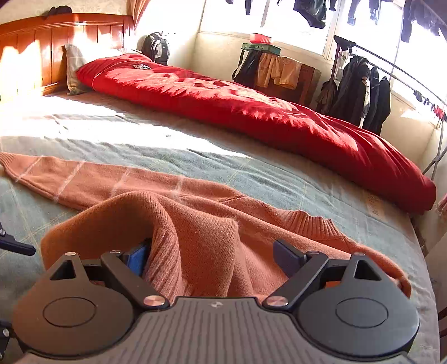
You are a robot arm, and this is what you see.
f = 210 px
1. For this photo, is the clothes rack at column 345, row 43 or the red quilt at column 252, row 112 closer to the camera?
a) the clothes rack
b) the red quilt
b)
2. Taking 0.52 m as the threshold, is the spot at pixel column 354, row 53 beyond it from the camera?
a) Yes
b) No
a)
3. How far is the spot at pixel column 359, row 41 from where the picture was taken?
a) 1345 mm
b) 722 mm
a)
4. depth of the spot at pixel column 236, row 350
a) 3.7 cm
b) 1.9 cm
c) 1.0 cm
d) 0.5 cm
a)
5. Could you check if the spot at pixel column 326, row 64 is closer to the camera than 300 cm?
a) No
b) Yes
b)
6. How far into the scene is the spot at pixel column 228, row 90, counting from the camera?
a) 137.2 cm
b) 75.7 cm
b)
